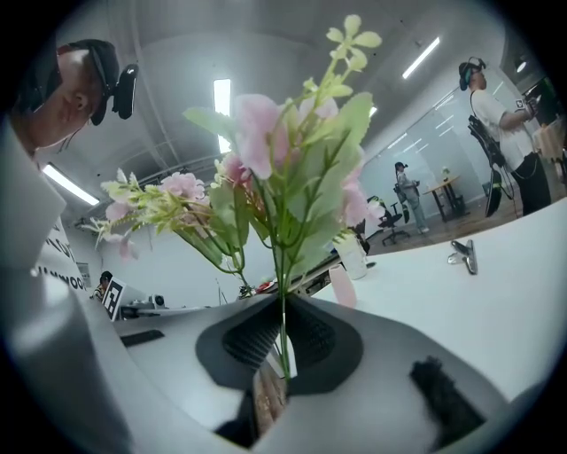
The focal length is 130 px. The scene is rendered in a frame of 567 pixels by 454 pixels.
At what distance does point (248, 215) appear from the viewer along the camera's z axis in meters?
0.105

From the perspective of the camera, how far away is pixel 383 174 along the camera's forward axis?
3.556 m

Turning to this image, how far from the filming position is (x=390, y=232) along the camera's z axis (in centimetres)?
306.0

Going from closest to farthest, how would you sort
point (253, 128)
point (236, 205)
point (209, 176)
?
1. point (253, 128)
2. point (236, 205)
3. point (209, 176)

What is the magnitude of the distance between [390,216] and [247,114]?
377.3 cm

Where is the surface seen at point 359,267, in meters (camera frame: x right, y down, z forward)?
(0.293, 0.163, 0.475)

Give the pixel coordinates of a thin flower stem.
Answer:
(283, 340)

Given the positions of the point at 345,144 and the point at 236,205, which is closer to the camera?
the point at 345,144

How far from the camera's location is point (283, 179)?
0.090 meters

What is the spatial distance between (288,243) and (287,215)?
2.1 cm

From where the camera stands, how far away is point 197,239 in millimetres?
106

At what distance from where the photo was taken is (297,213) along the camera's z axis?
0.096 meters

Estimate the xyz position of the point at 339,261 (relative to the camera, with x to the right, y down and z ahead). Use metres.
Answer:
(0.451, 0.288, 1.032)

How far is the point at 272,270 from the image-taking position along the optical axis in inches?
116.31

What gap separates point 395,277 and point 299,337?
46.8cm

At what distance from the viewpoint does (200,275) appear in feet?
8.262

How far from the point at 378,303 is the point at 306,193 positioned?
0.392 meters

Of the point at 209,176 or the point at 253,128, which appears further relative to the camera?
the point at 209,176
